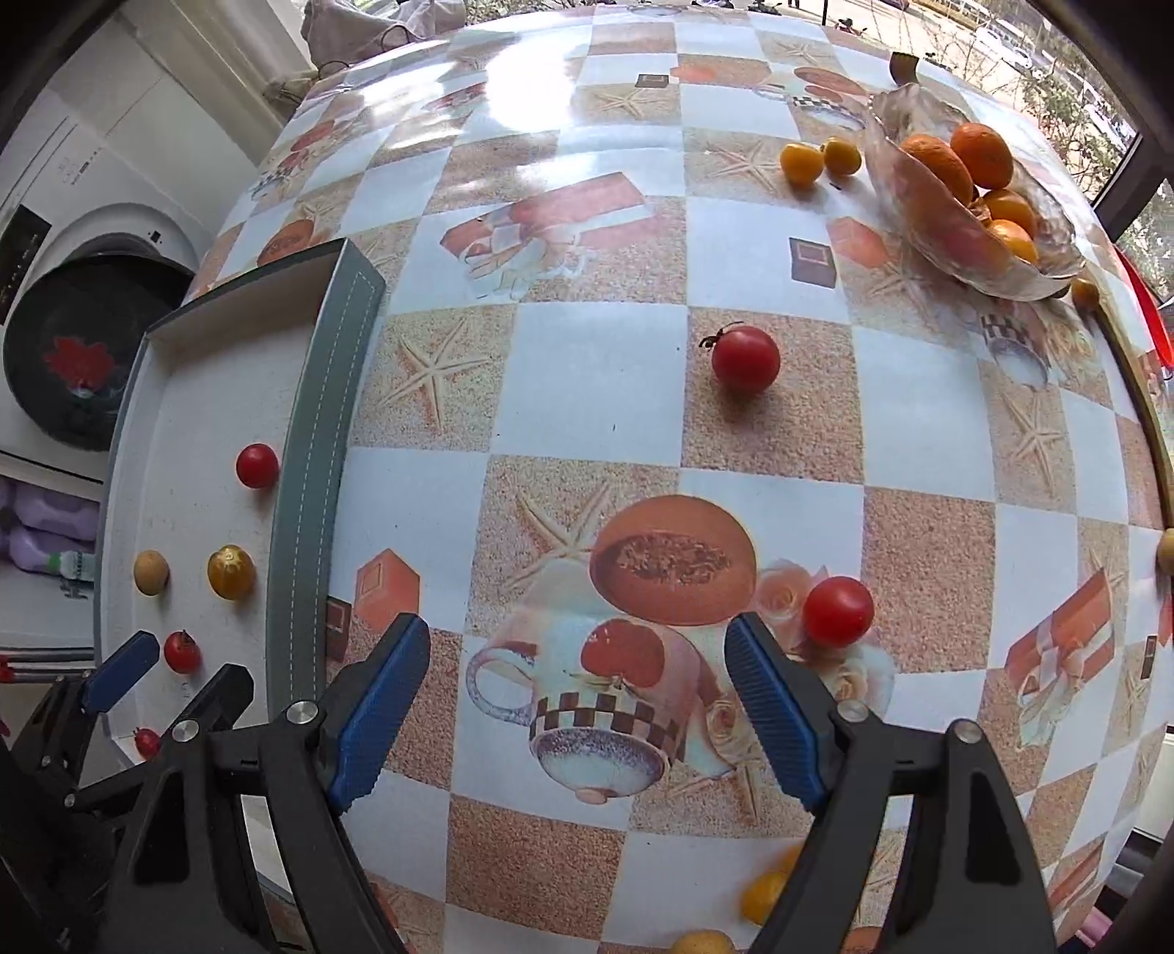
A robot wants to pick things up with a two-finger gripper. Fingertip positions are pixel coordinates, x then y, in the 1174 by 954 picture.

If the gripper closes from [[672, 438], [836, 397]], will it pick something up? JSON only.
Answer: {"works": false, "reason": "slips"}

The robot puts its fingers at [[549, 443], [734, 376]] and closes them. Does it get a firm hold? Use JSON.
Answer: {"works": false, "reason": "finger_hits_object"}

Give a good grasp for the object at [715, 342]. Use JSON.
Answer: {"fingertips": [[667, 344], [802, 396]]}

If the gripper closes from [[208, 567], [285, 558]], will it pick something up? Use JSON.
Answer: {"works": true}

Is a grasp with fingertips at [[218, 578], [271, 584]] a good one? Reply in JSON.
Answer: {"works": true}

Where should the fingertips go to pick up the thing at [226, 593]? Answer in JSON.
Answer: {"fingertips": [[242, 623], [245, 525]]}

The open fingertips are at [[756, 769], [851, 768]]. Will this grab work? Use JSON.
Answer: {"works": false, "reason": "misses"}

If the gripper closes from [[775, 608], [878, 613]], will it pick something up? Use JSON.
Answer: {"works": true}

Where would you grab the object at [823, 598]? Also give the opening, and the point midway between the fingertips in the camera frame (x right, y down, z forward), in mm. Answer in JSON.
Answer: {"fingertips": [[814, 678], [839, 542]], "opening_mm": 44, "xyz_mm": [79, 34, 122]}

